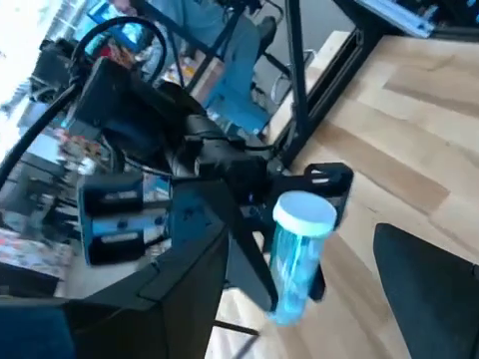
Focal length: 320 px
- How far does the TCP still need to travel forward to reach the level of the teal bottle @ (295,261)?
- Looks like 3 centimeters.
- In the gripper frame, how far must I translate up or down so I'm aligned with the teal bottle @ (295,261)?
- You'd move 3 centimeters down.
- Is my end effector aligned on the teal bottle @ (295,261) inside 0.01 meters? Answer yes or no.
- no
